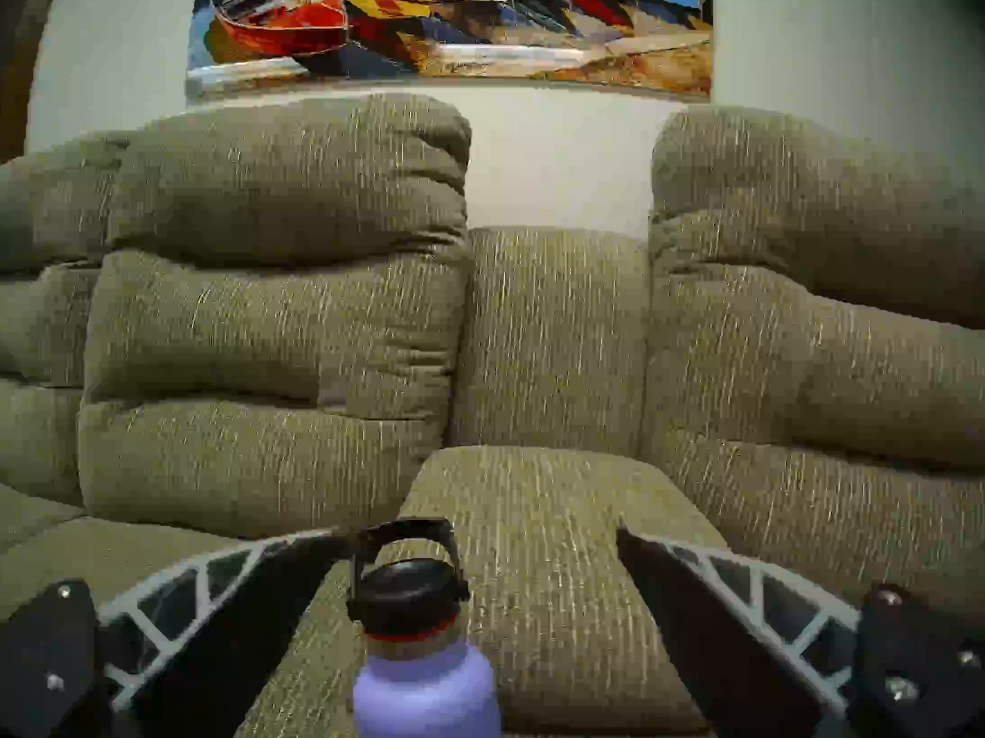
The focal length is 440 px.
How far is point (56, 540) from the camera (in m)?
0.514
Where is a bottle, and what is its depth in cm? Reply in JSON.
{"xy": [428, 720], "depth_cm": 18.2}
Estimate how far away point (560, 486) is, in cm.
44.7
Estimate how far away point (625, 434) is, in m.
0.657
